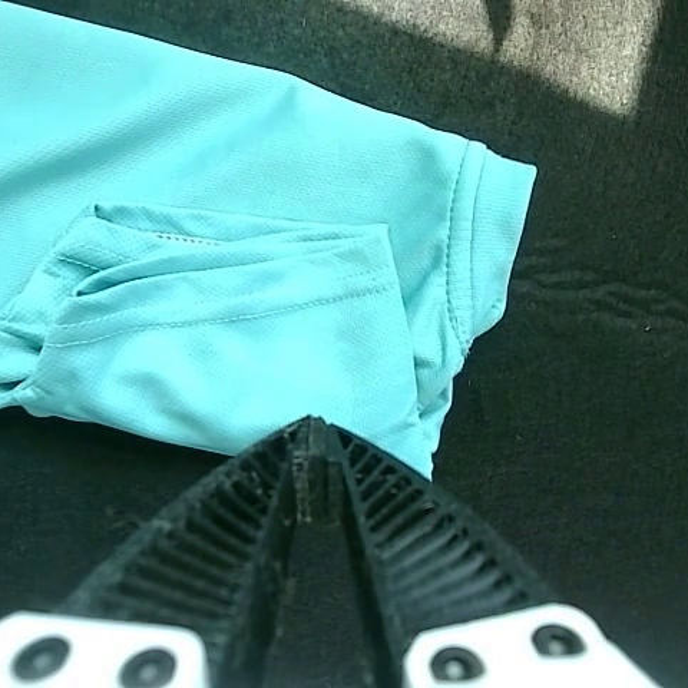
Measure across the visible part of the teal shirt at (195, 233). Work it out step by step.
Real span ≈ 13.3 cm
Edges: (167, 440), (220, 59)
Span in pixels = √((220 − 167)² + (440 − 59)²) = 385 px
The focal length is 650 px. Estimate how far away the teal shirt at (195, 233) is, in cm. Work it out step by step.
Distance = focal length × real span / span in pixels = 650 × 13.3 / 385 = 22.5 cm
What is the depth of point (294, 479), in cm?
11.8
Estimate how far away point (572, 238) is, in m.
0.260
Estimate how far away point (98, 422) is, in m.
0.218
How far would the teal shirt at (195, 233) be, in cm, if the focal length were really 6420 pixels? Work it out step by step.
Distance = focal length × real span / span in pixels = 6420 × 13.3 / 385 = 221.8 cm
